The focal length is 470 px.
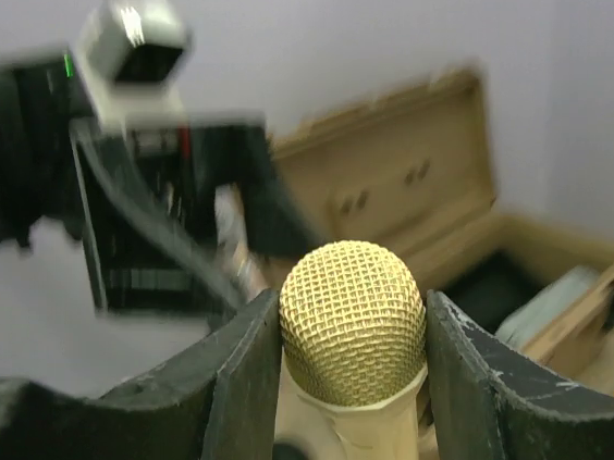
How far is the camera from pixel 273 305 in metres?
0.129

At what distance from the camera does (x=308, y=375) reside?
0.121m

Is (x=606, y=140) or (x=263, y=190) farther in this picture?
(x=606, y=140)

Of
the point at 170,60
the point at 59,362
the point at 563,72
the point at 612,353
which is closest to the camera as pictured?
the point at 170,60

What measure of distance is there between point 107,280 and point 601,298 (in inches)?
21.66

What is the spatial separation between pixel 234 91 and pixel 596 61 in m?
0.535

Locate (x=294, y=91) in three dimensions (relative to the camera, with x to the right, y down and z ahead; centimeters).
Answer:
(-1.6, -19.9, 69.2)

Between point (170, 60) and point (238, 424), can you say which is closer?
point (238, 424)

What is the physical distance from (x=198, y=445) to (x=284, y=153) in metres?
0.529

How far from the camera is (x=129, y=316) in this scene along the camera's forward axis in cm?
26.2

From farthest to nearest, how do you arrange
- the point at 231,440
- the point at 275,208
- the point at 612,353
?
the point at 612,353 → the point at 275,208 → the point at 231,440

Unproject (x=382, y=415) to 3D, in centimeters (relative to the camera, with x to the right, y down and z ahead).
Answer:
(2.1, 5.0, 12.5)

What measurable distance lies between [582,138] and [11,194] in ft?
2.532

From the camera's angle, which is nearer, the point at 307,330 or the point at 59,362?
the point at 307,330

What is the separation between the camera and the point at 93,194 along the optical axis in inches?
9.74

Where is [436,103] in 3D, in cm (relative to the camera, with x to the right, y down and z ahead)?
(19.4, -18.9, 69.5)

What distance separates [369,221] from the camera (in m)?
0.666

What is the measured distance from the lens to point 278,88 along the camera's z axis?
68.5 centimetres

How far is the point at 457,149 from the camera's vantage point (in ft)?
2.456

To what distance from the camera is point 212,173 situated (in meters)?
0.320

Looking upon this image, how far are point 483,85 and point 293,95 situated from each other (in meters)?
0.292

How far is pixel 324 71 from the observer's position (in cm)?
69.0

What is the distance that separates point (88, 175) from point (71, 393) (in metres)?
0.717
